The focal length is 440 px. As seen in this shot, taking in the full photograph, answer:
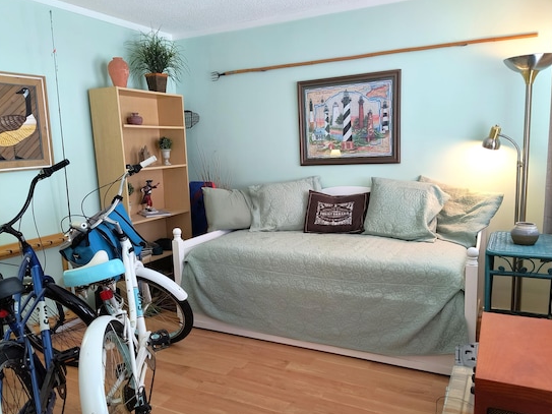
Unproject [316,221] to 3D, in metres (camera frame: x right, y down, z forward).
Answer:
(0.31, 0.11, 3.33)

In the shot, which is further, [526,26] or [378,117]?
[378,117]

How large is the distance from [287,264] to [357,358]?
0.70 m

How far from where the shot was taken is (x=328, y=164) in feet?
11.9

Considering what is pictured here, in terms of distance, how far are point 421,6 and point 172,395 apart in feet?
9.93

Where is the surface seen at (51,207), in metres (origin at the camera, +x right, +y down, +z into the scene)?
(-1.60, 0.00, 3.20)

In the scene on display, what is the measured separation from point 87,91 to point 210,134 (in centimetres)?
113

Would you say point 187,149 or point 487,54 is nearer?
point 487,54

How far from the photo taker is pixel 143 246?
7.61ft

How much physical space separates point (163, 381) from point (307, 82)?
97.3 inches

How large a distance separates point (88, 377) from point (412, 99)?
281 cm

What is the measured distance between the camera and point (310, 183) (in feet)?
11.8

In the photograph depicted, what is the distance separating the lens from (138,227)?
388cm

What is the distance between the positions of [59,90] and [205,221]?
1550mm

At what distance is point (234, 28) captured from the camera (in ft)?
12.8

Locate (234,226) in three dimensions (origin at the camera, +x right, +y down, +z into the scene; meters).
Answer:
(-0.33, 0.15, 3.53)

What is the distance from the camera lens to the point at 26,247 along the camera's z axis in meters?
1.77

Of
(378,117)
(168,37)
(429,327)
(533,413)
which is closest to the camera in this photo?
(533,413)

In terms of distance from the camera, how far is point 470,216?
2917mm

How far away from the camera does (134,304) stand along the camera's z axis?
1915 mm

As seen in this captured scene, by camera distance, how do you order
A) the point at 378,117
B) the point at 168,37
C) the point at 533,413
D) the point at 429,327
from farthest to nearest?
the point at 168,37, the point at 378,117, the point at 429,327, the point at 533,413

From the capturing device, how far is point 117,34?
368cm

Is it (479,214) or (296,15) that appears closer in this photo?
(479,214)
